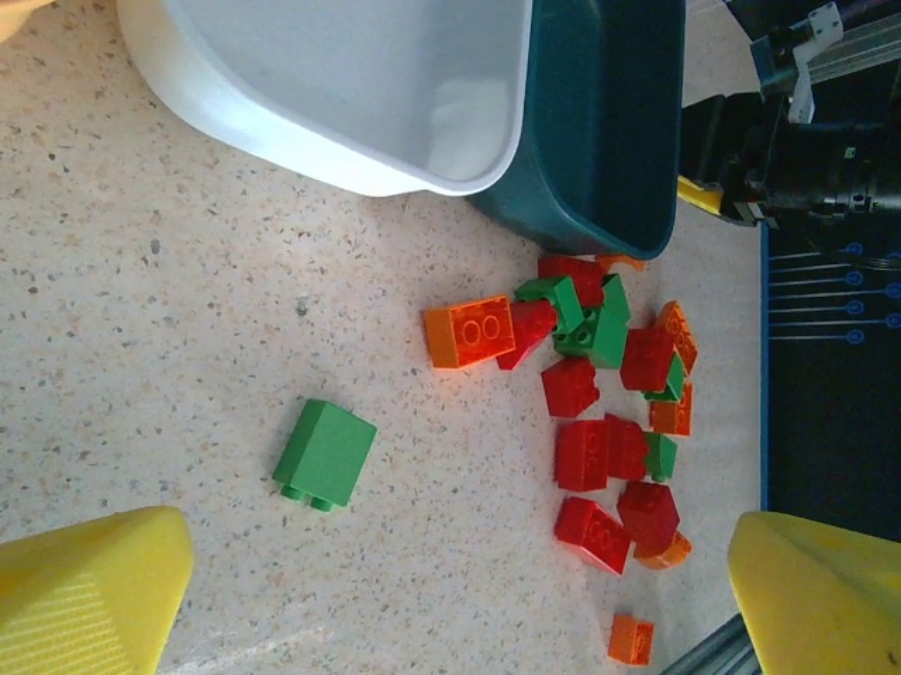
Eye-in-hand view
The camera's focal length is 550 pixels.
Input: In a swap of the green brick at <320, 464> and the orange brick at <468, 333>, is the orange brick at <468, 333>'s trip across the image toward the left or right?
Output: left
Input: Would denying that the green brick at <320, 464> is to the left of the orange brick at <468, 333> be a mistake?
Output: yes
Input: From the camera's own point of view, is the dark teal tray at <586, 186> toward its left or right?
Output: right
